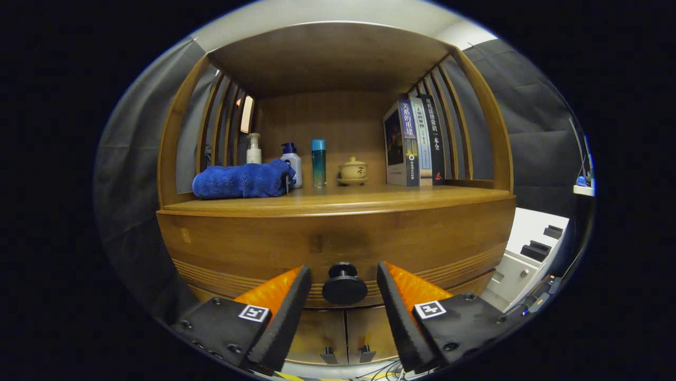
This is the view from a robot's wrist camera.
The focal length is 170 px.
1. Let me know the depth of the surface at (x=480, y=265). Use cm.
Looks like 18.2cm.
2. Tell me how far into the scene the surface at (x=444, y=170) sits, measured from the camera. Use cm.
Depth: 36.5cm.
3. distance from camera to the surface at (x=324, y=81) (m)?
That's 0.417m.
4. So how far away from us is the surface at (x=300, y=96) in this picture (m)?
Estimated at 0.486m.
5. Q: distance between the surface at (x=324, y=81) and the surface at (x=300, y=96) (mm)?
Roughly 113mm.
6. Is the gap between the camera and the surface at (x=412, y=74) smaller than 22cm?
no
